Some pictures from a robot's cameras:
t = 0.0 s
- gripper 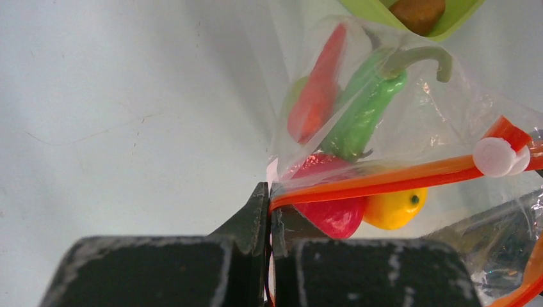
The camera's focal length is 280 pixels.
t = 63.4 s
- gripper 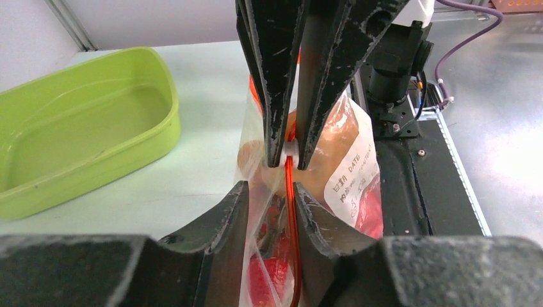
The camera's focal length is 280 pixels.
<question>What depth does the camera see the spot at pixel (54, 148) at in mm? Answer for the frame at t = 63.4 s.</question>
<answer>512</answer>
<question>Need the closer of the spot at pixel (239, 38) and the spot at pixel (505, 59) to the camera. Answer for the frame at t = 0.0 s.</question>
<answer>spot at pixel (239, 38)</answer>
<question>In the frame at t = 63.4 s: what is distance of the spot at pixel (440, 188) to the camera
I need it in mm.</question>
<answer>373</answer>
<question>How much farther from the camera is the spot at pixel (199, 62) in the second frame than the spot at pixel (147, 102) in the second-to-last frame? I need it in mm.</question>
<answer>266</answer>
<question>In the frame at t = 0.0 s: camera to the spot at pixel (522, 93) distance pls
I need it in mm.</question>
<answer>506</answer>
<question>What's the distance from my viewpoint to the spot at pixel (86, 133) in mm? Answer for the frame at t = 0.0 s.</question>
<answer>358</answer>
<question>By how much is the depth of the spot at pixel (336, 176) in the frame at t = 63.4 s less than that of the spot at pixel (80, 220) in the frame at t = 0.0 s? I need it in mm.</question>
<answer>190</answer>
